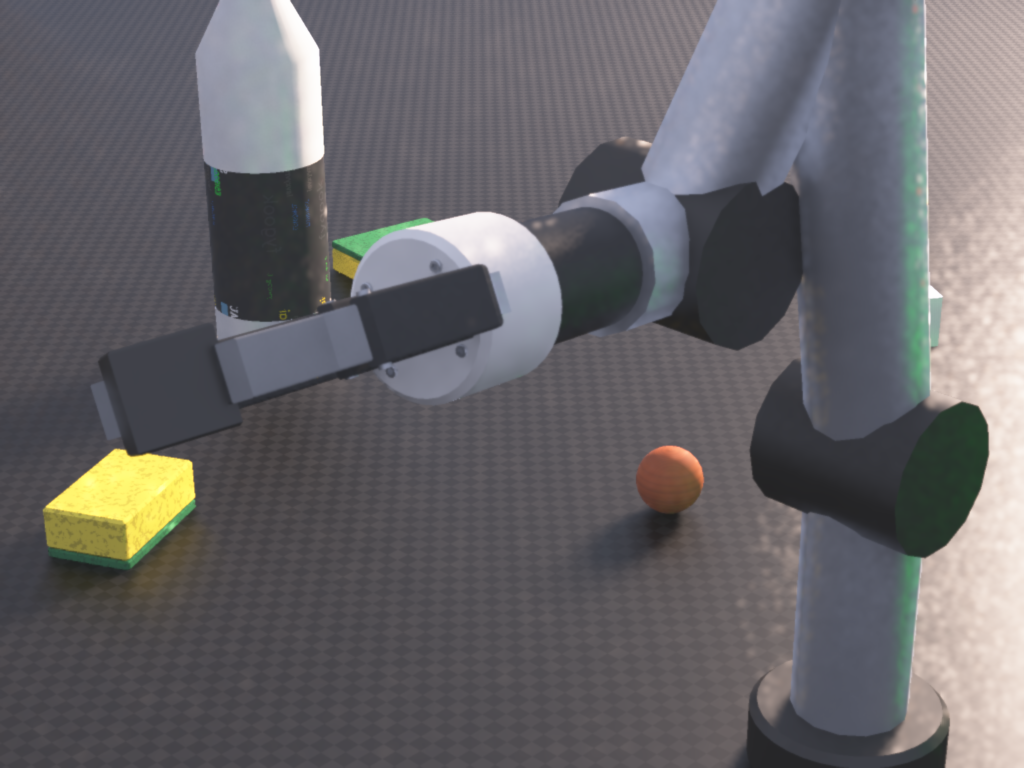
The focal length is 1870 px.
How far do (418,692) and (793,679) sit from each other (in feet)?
0.681

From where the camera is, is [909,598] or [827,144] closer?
[827,144]

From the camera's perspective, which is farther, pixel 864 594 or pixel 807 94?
pixel 864 594

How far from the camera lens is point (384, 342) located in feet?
1.912

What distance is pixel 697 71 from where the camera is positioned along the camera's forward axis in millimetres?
772

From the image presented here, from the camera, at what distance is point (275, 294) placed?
1.382 m

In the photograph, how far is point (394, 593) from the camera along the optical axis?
1109 mm

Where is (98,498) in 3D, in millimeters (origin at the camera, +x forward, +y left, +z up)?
(1149, 253, -70)

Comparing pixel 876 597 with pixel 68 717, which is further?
pixel 68 717

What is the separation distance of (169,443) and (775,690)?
0.478 metres

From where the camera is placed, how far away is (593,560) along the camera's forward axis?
1143 millimetres

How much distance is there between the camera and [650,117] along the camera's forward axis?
79.19 inches

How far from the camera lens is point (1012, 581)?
111.7cm

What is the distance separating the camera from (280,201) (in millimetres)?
1354

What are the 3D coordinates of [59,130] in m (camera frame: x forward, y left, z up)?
(1.983, 0.479, 0.268)

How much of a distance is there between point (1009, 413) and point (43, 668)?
692 millimetres

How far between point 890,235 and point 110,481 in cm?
57.0
